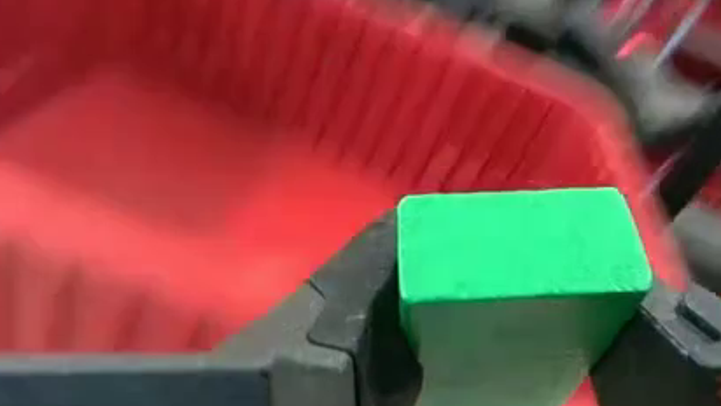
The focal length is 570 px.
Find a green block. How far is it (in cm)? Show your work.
Position in the image: (518, 252)
Edges: (400, 322), (635, 312)
Apparent size = √((635 − 400)² + (322 − 312)²) = 235 px
Physical size ≈ 3.1 cm
Distance from the camera = focal length × physical size ÷ apparent size = 570 × 3.1 ÷ 235 = 7.5 cm
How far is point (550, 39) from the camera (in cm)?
115.8
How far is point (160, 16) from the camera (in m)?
0.59
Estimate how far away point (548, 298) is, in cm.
7.1
